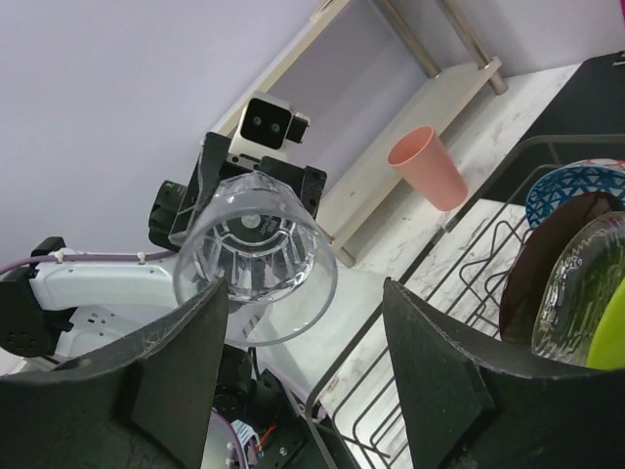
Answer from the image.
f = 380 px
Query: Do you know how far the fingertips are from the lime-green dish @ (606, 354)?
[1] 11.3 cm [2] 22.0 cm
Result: 2
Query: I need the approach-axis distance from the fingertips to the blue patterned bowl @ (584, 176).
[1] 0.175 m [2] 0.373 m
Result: 1
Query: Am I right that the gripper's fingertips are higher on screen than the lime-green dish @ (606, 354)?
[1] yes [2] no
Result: 1
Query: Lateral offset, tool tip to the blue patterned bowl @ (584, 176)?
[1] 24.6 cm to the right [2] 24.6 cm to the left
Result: 1
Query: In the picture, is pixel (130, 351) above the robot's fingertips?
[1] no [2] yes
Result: 1
